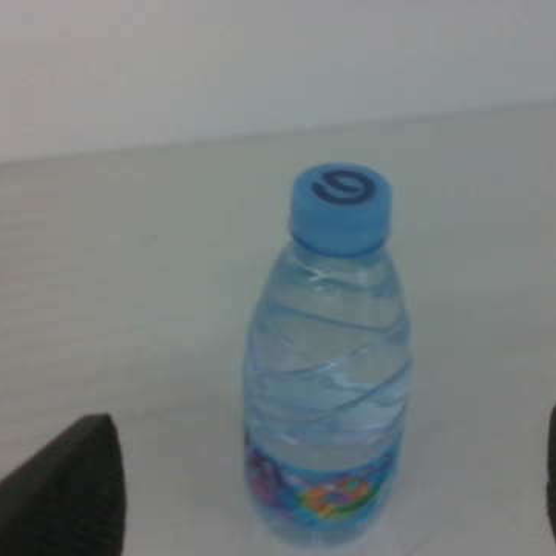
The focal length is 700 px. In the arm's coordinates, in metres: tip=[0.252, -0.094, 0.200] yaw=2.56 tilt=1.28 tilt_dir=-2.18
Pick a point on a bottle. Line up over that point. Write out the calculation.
Bottle: pixel (332, 371)
Spot straight below the gripper: below the image
Offset right in the image ≈ 0.006 m
Offset up in the image ≈ 0.086 m
Image right, in the arm's axes = (cos(yaw), sin(yaw)) = (cos(2.56), sin(2.56)) = (-0.836, 0.549)
Image up, in the arm's axes = (-sin(yaw), cos(yaw)) = (-0.549, -0.836)
Move = offset right · image right + offset up · image up = 0.006 · (-0.836, 0.549) + 0.086 · (-0.549, -0.836) = (-0.052, -0.069) m
Goal = tip + move = (0.252, -0.094) + (-0.052, -0.069) = (0.200, -0.163) m
Length of the move = √((-0.052)² + (-0.069)²) = 0.086 m
Lined up before the move (within 0.02 m)? 0.086 ≥ 0.02, so no
